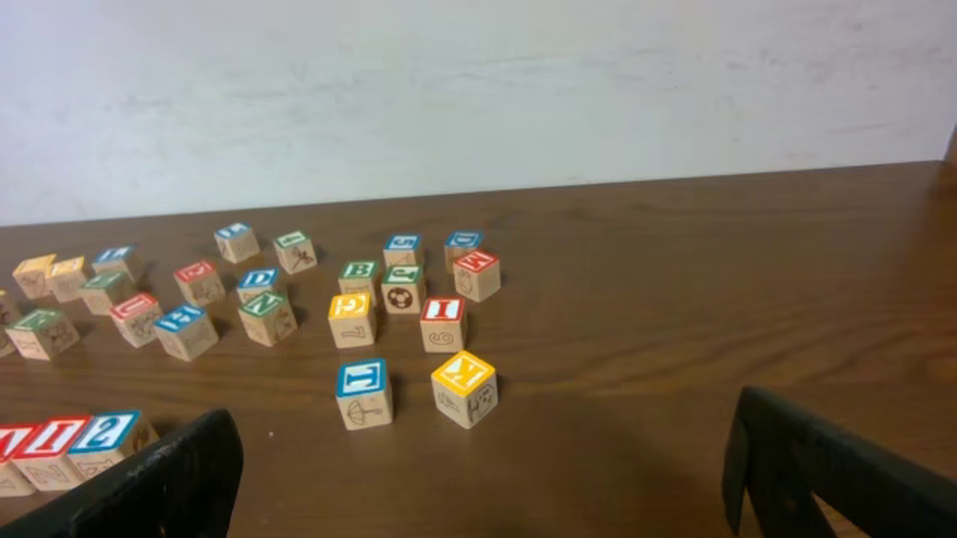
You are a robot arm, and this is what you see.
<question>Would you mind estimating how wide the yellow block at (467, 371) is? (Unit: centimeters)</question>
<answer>2.8 centimeters.</answer>
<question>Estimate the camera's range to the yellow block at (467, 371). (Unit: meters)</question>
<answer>0.307 meters.</answer>
